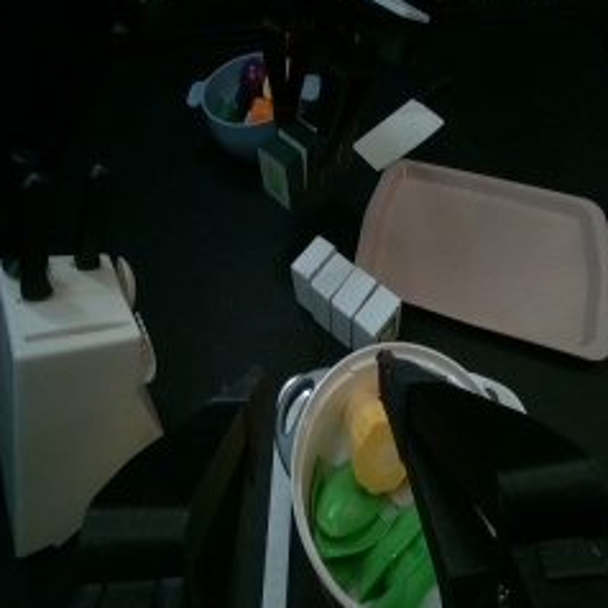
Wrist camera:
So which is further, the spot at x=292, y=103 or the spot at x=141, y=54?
spot at x=141, y=54
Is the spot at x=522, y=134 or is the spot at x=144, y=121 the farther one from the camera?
spot at x=144, y=121
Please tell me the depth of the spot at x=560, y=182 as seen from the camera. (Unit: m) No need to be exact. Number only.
0.44
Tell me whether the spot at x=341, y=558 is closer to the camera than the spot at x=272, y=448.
Yes
